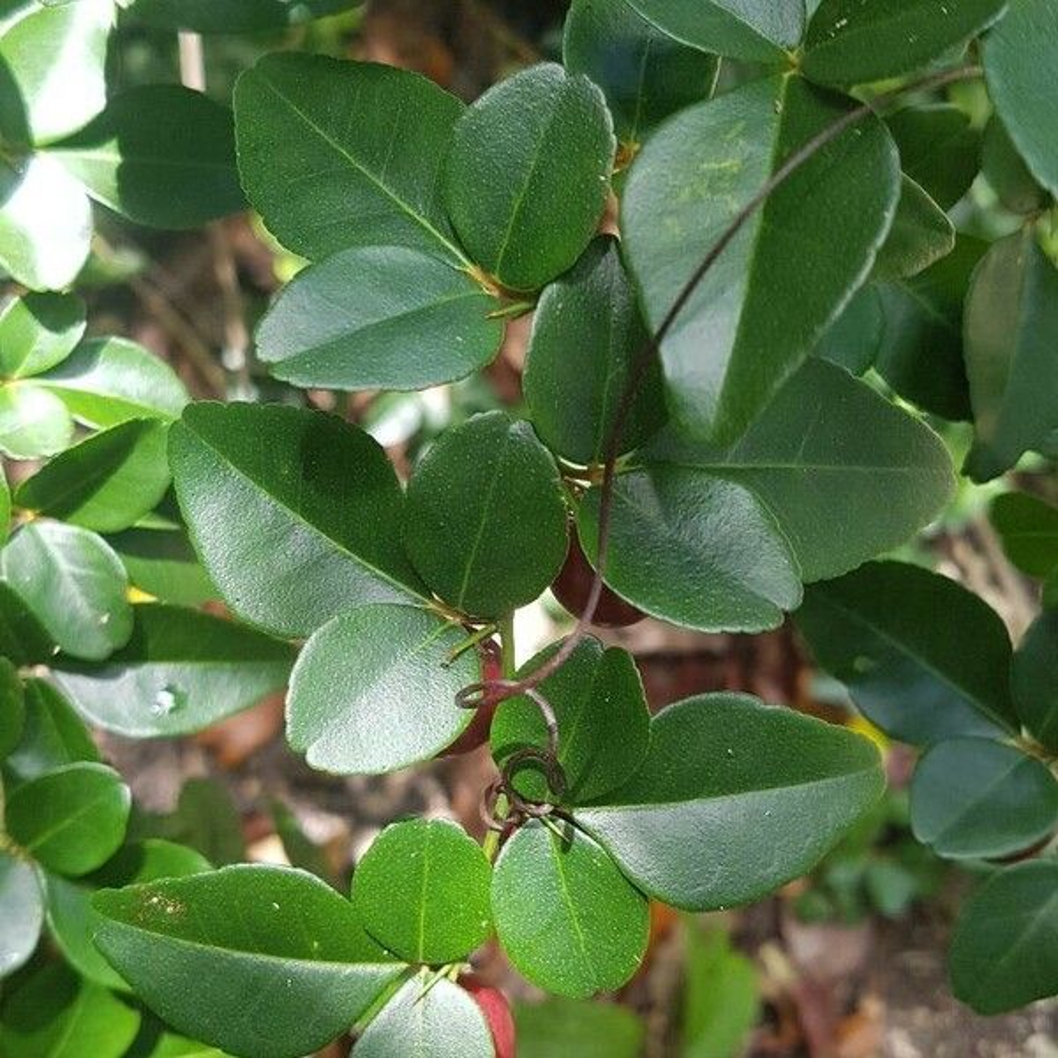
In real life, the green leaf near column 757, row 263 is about 3.6 cm long.
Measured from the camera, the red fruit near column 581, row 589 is 23.2 cm away.
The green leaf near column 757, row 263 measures 2.5 cm across.
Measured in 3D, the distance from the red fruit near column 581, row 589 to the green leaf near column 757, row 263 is 5.7 cm.
